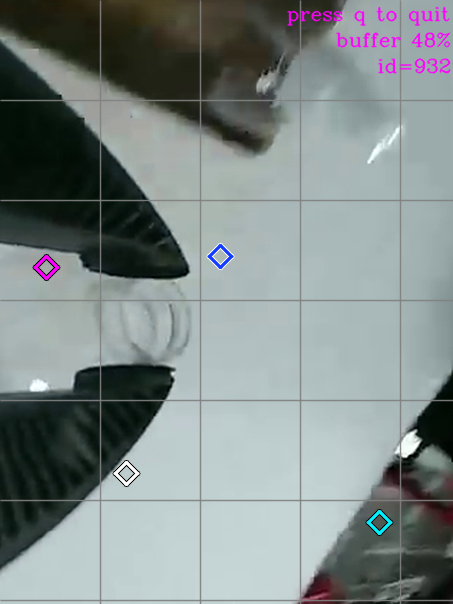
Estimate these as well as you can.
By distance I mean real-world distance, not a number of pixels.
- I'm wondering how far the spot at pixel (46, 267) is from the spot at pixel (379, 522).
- Measured point to point, the spot at pixel (379, 522) and the spot at pixel (46, 267) are 67.0 inches apart.
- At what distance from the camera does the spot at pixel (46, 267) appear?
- The spot at pixel (46, 267) lies at roughly 12.2 inches from the camera.
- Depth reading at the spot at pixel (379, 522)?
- The spot at pixel (379, 522) lies at roughly 70.6 inches from the camera.
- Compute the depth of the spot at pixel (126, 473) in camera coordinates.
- The camera depth at the spot at pixel (126, 473) is 14.5 inches.
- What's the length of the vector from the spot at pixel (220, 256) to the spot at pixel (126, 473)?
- A straight line from the spot at pixel (220, 256) to the spot at pixel (126, 473) would be 5.3 inches long.
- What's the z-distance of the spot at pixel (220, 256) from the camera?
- The spot at pixel (220, 256) is at a depth of 13.6 inches.
